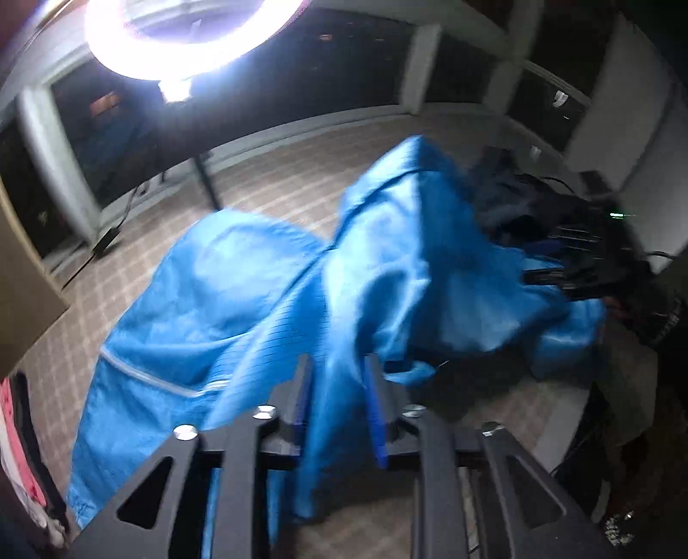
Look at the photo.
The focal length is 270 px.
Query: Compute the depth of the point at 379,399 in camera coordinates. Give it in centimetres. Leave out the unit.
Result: 8.5
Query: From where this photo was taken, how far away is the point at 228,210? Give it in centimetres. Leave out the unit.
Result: 30.5
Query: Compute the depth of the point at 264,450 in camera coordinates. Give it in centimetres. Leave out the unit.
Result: 6.3
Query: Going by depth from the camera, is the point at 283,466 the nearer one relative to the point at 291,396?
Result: Yes
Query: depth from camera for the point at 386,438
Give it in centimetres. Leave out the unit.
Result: 6.9
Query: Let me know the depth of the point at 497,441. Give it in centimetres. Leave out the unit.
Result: 6.0
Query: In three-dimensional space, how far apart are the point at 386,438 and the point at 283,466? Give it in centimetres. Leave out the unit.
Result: 3.2
